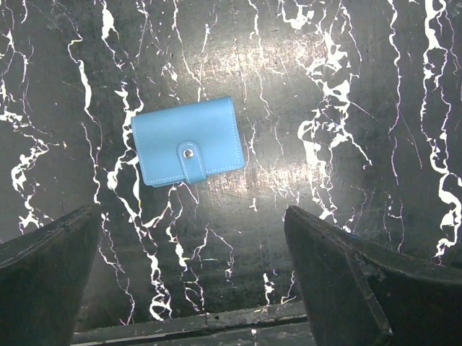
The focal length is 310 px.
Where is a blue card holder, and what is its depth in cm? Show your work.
Position in the image: (185, 135)
Opposite edges: (137, 154), (238, 134)
Size in the image = √((238 − 137)² + (154 − 134)²) = 103 px
Real size ≈ 10.4 cm
Depth = focal length × real size / size in the image = 310 × 10.4 / 103 = 31.3 cm
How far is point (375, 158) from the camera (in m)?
0.337
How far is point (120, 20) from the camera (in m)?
0.311
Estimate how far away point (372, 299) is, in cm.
7.8
